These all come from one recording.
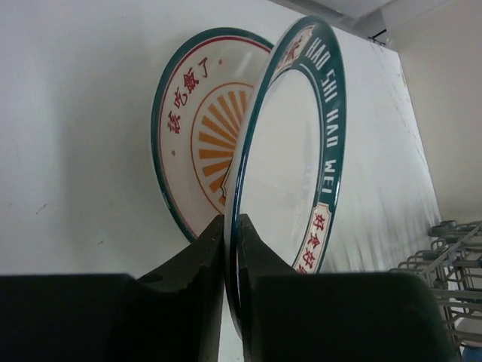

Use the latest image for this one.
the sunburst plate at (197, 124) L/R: Left.
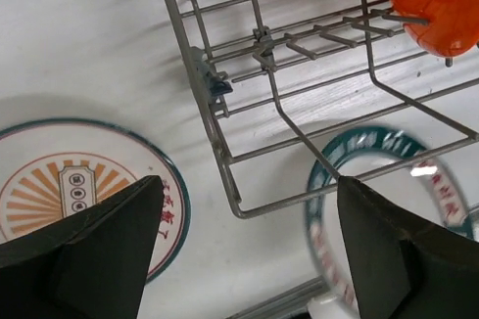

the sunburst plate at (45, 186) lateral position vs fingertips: Left by 7.0 inches.
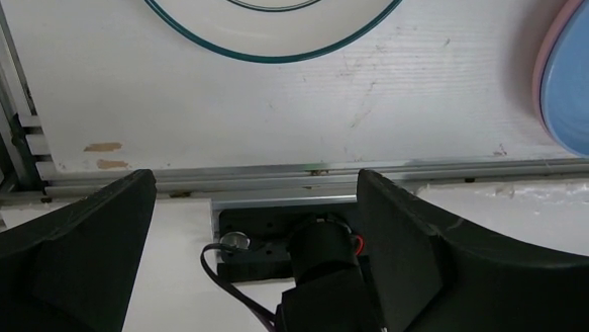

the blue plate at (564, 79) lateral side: Right.
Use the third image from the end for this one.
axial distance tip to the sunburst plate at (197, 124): 3.3 inches.
